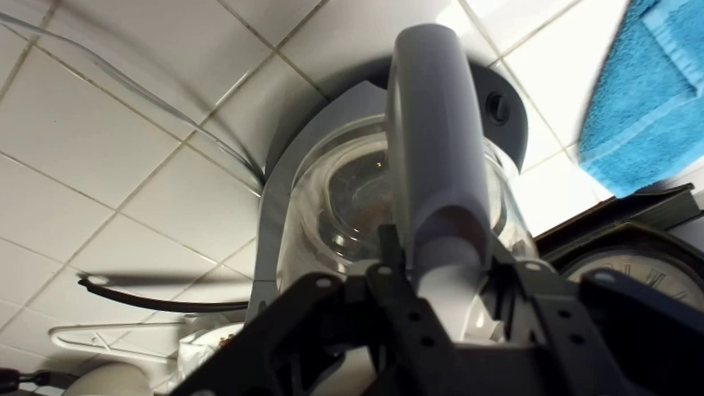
1. depth from camera for the pale handle at (436, 134)
Roughly is fine.
It's 5 inches away.
2. What's the distance to the point at (549, 71) from the camera position? Roughly is fine.
12 inches from the camera.
3. Okay, how far behind the point at (108, 127) does the point at (552, 201) sit? Roughly is fine.
Just about 3 inches.
4. Which is farther out, the point at (697, 35) or the point at (94, 361)?
the point at (94, 361)
5. Would the point at (597, 224) be more than 7 inches from the camera in this shot? Reply YES or NO.
YES
6. Give the depth of the point at (543, 39) relative to the camera. Roughly is fine.
That's 11 inches.
7. Using depth, how far is the point at (552, 201) from the point at (94, 361)? Roughly is fine.
Best guess: 25 inches.
